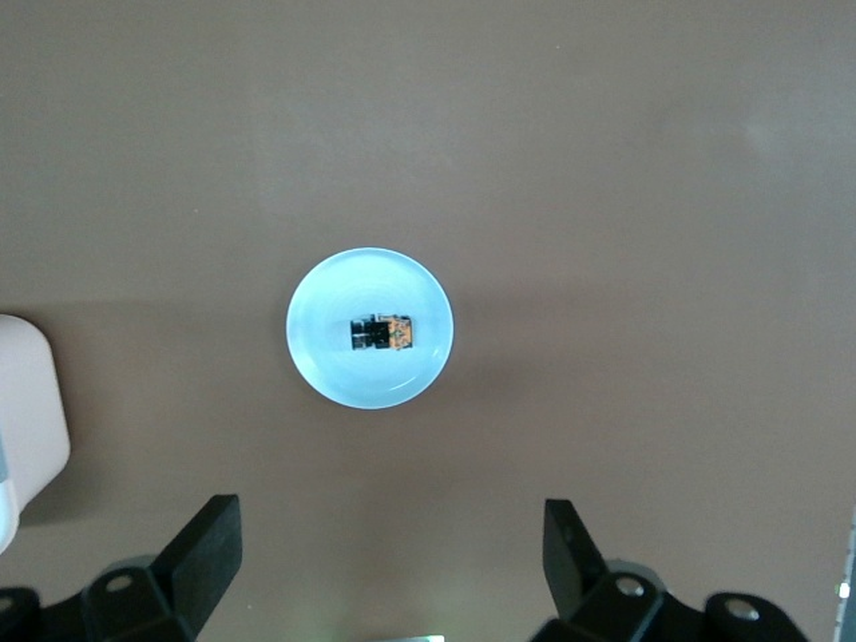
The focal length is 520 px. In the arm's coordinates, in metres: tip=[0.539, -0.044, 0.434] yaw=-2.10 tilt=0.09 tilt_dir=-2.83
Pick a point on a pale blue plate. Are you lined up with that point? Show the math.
Pale blue plate: pixel (323, 365)
Spot straight below the gripper: (391, 308)
Gap right in the image ≈ -0.080 m
Gap up in the image ≈ -0.064 m
Image right, in the arm's axes = (cos(yaw), sin(yaw)) = (cos(-2.10), sin(-2.10)) = (-0.505, -0.863)
Image up, in the arm's axes = (-sin(yaw), cos(yaw)) = (0.863, -0.505)
Move = gap right × image right + gap up × image up = -0.080 × (-0.505, -0.863) + (-0.064) × (0.863, -0.505) = (-0.015, 0.101) m
New position = tip + move = (0.539, -0.044) + (-0.015, 0.101) = (0.524, 0.057) m
Distance to move = √((-0.015)² + 0.101²) = 0.102 m
Lined up (within 0.02 m)? 0.102 ≥ 0.02, so no
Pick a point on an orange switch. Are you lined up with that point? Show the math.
Orange switch: pixel (384, 332)
Spot straight below the gripper: (391, 308)
Gap right in the image ≈ -0.008 m
Gap up in the image ≈ -0.023 m
Image right, in the arm's axes = (cos(yaw), sin(yaw)) = (cos(-2.10), sin(-2.10)) = (-0.505, -0.863)
Image up, in the arm's axes = (-sin(yaw), cos(yaw)) = (0.863, -0.505)
Move = gap right × image right + gap up × image up = -0.008 × (-0.505, -0.863) + (-0.023) × (0.863, -0.505) = (-0.016, 0.019) m
New position = tip + move = (0.539, -0.044) + (-0.016, 0.019) = (0.523, -0.025) m
Distance to move = √((-0.016)² + 0.019²) = 0.025 m
Lined up (within 0.02 m)? 0.025 ≥ 0.02, so no
